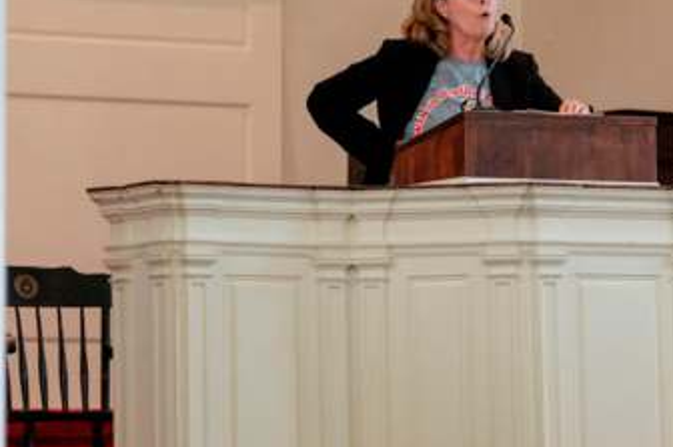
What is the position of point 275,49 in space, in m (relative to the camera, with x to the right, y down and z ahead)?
(-0.24, -0.69, 19.91)

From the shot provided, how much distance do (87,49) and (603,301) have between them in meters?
6.95

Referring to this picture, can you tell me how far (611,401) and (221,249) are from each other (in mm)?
1062

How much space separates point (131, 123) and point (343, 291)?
6.80 m

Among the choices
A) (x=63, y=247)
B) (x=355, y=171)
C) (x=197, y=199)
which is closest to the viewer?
(x=197, y=199)

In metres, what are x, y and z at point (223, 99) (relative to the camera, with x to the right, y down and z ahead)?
(-0.44, -0.48, 19.69)

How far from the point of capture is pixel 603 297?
497 inches

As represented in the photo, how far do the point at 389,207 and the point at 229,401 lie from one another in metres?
0.63

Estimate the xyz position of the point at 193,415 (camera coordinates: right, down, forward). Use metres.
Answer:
(-0.35, 0.47, 12.40)

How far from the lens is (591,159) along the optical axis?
12.5m

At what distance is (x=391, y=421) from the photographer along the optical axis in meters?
12.6

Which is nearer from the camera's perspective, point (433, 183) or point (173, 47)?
point (433, 183)

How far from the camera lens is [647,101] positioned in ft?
66.4

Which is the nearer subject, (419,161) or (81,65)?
(419,161)

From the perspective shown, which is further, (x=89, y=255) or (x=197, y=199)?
(x=89, y=255)

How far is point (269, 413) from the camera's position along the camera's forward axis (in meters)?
12.6

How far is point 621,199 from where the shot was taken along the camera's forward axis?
40.9 ft

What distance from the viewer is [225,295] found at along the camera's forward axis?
41.0 ft

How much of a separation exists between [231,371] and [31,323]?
6222 millimetres

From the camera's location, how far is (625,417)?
12679mm

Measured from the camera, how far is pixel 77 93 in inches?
758

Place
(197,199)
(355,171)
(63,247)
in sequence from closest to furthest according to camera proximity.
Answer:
(197,199) < (355,171) < (63,247)

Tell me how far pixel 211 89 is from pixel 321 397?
7077 mm
